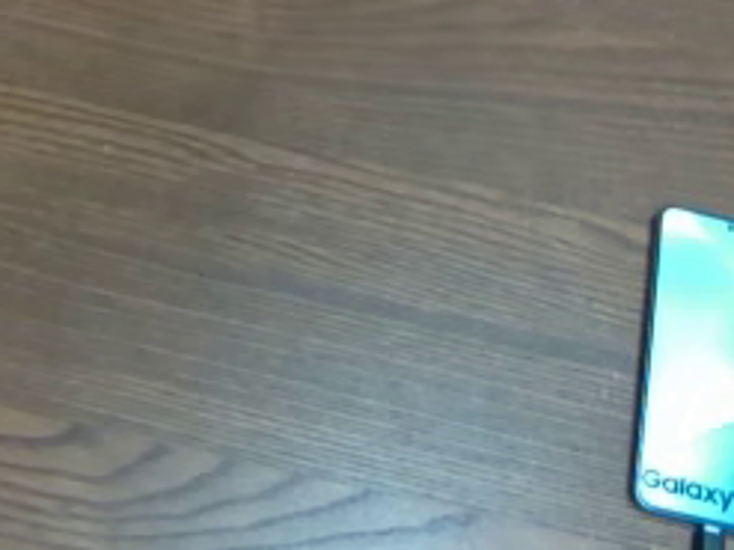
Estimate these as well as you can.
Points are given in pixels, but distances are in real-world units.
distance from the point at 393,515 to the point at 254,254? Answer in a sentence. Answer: The distance from the point at 393,515 to the point at 254,254 is 13.9 centimeters.
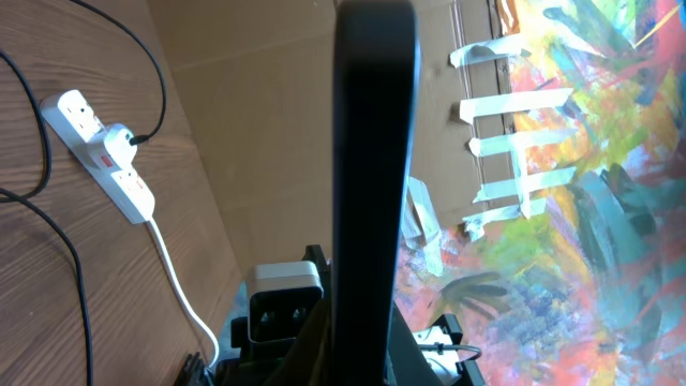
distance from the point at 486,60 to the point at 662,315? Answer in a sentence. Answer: The distance from the point at 486,60 to the point at 662,315 is 107.1 centimeters.
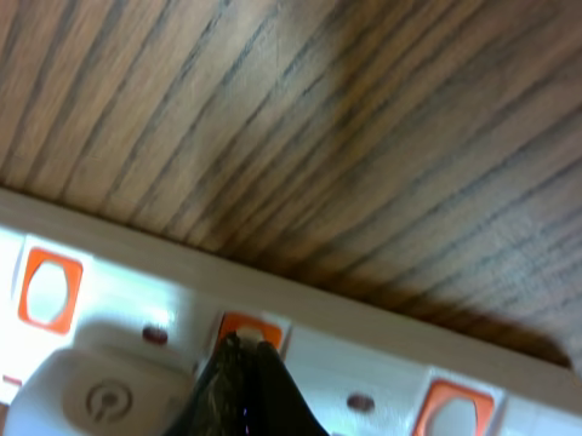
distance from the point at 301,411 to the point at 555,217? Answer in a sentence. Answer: The distance from the point at 301,411 to the point at 555,217 is 7.8 centimeters.
